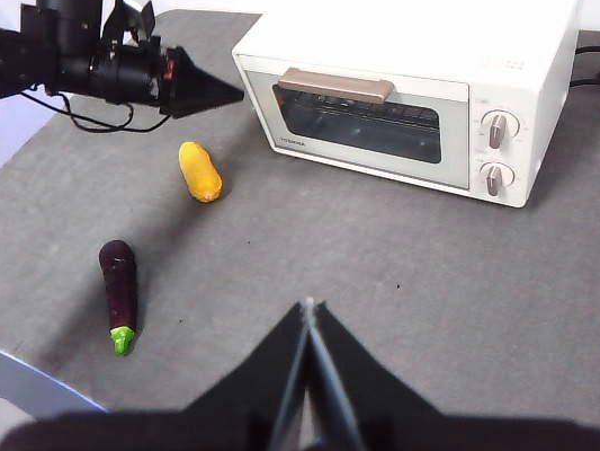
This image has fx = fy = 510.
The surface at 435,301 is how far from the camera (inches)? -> Its depth is about 22.8 in.
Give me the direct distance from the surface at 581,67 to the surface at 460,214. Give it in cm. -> That's roughly 32.6 cm.
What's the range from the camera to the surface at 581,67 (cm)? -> About 74.4 cm.
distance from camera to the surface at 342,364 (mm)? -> I'd say 95 mm.
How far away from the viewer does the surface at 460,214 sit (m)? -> 0.640 m or so.
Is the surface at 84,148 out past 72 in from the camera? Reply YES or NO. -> NO
